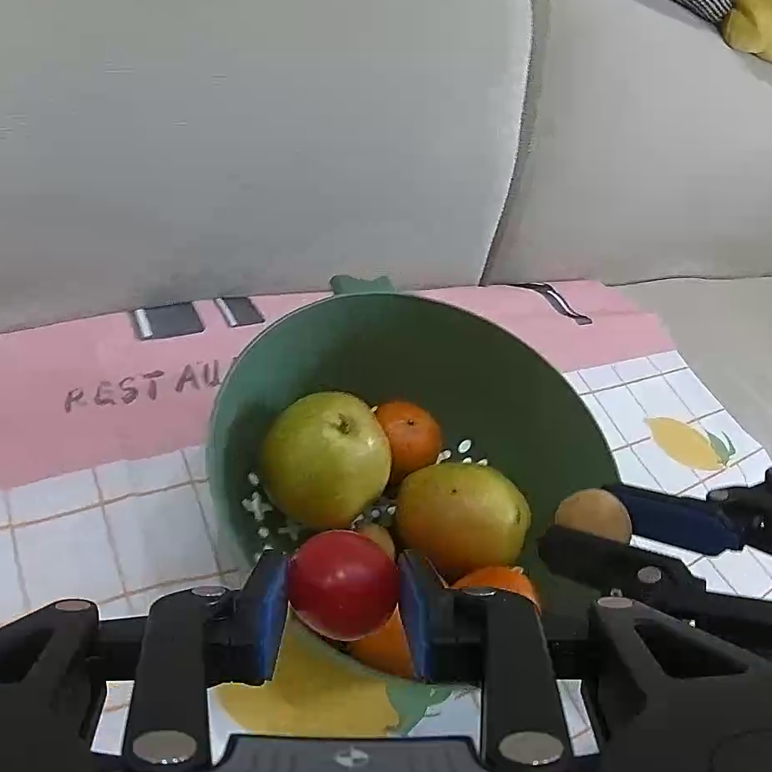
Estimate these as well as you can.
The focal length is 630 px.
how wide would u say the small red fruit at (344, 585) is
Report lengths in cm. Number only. 2.6
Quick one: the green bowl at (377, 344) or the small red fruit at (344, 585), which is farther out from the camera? green bowl
